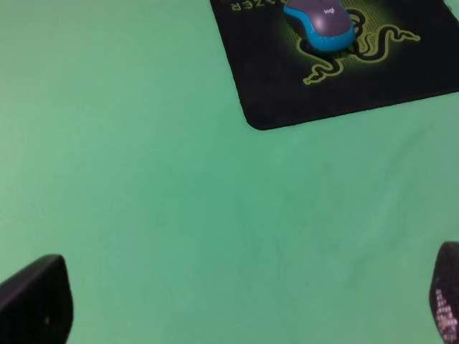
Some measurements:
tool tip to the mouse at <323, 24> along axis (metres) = 0.402
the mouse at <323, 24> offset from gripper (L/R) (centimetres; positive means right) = 9.7
